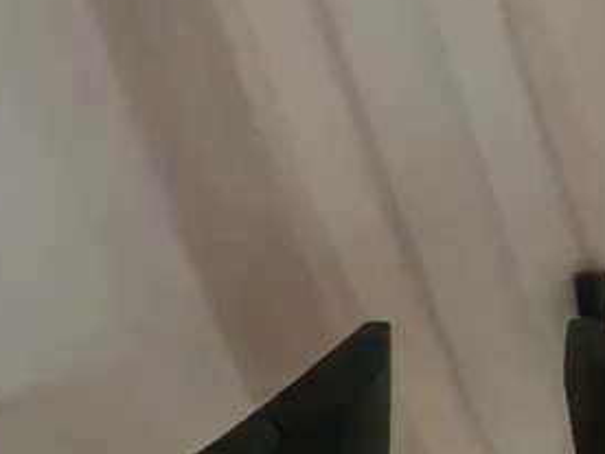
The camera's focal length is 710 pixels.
Operator: Estimate the real-world distance between pixel column 533, row 349 and pixel column 343, row 174. In cm, please.
Robot: Approximately 6.0 cm.
Operator: Please tell me the depth of pixel column 286, row 185 as seen from the camera. In cm, please.
Robot: Approximately 16.7 cm.
Operator: What's the depth of pixel column 187, row 316 in this frame (cm)?
Robot: Approximately 17.3 cm.
Operator: Depth reading at pixel column 446, row 426 (cm)?
Robot: Approximately 16.3 cm.
Operator: Distance between pixel column 286, row 185 and pixel column 461, row 62 please
In cm, please.
Robot: Approximately 4.9 cm.
Operator: how far away is pixel column 562, row 430 from the camera in this shot
In cm, please.
Robot: Approximately 15.8 cm.
Operator: Can you measure pixel column 187, row 316 to pixel column 446, row 426 (cm)?
Robot: Approximately 6.6 cm.
Operator: How far is pixel column 533, row 349 from me, looking through this camera (cm)?
Robot: Approximately 15.8 cm.
